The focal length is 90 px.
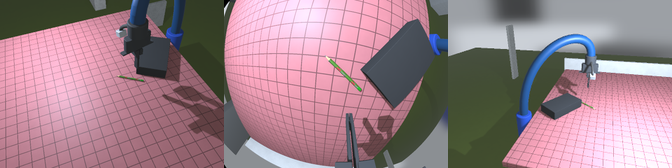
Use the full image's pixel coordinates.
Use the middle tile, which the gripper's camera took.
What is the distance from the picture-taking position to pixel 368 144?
1.047 ft

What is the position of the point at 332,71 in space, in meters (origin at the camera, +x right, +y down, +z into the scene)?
(-0.009, -0.032, 0.216)

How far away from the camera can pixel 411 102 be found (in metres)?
0.241

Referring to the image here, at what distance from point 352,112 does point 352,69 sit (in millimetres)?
134

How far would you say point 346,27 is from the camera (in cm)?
17.9

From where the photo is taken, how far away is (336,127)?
0.279 meters

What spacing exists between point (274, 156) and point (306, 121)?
59.0 centimetres

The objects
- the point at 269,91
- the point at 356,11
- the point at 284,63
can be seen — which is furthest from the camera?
the point at 269,91

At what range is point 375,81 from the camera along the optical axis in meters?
0.167

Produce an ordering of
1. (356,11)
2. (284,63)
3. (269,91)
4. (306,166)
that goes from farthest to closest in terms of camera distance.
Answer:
(306,166) → (269,91) → (284,63) → (356,11)

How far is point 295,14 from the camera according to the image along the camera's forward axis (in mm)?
165

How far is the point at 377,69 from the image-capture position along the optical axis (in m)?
0.159

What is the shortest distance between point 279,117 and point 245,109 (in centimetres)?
29.8

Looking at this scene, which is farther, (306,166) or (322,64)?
(306,166)

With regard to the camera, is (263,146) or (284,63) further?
(263,146)

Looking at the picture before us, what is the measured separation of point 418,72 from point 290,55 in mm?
346

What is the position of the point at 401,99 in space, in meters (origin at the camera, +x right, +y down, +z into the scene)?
(0.173, 0.041, 0.181)

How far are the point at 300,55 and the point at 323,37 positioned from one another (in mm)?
71

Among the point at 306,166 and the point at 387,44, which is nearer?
the point at 387,44

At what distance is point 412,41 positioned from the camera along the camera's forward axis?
0.130m

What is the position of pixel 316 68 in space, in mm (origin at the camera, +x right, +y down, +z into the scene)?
(-49, -41, 214)

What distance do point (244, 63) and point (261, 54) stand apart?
0.135 metres

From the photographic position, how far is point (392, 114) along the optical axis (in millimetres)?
259
